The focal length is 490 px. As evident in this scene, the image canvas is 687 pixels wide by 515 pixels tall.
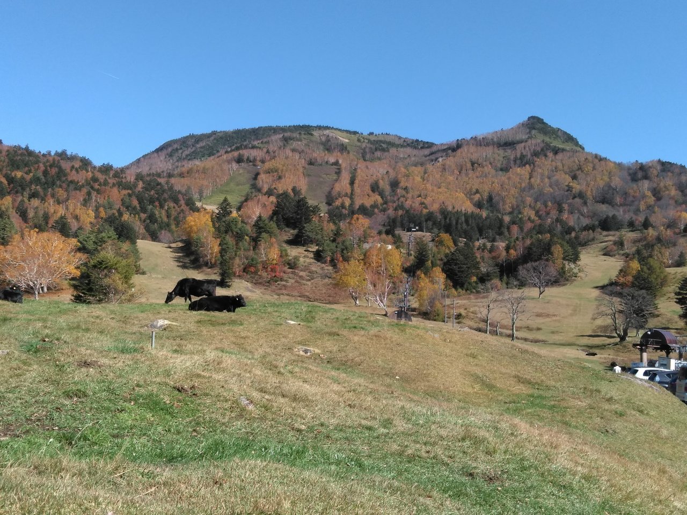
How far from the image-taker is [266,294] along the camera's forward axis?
255 ft

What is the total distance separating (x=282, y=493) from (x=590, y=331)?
82.0 m

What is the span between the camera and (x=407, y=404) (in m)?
13.7

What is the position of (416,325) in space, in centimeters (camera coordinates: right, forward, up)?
(472, 3177, -441)

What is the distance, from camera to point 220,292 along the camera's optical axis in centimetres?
6462

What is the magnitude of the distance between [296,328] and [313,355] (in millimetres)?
4472

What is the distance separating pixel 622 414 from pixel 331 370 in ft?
40.2

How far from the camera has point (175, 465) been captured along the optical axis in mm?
6824

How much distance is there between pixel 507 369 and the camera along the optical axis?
84.0ft

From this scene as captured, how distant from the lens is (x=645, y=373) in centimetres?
3475

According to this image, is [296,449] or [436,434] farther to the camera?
[436,434]

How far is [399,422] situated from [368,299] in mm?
60582

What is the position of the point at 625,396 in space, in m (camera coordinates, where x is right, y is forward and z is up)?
(13.56, 23.52, -6.67)

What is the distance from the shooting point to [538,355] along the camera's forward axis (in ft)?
96.8

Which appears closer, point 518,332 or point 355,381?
point 355,381

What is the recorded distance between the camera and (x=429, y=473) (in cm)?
838

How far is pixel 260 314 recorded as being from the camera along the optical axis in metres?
28.2

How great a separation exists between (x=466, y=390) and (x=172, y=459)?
15.7 meters

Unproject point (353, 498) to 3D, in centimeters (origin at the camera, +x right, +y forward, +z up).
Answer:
(13, 591, -291)

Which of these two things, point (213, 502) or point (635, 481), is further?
point (635, 481)

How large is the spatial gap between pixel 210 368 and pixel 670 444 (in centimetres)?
1639

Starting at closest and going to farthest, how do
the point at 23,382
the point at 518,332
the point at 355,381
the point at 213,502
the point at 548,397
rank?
the point at 213,502, the point at 23,382, the point at 355,381, the point at 548,397, the point at 518,332

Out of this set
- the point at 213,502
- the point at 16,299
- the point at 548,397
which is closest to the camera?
the point at 213,502
